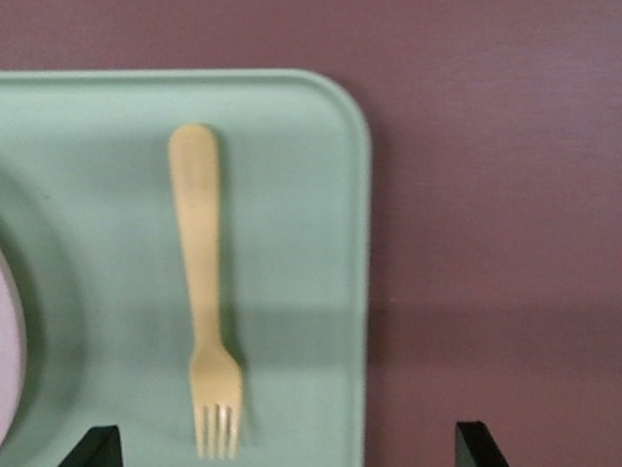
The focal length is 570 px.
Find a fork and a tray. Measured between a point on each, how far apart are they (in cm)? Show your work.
Fork: pixel (192, 147), depth ~ 25.0 cm
Tray: pixel (54, 154), depth ~ 26.1 cm
Difference in the image plane ~ 6.7 cm
Depth difference = 26.1 - 25.0 = 1.1 cm
Straight-line distance = sqrt(difference in the image plane**2 + depth difference**2) = sqrt(6.7**2 + 1.1**2) = 6.8 cm
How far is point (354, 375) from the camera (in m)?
0.26
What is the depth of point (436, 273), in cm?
25.3
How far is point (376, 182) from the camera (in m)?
0.25
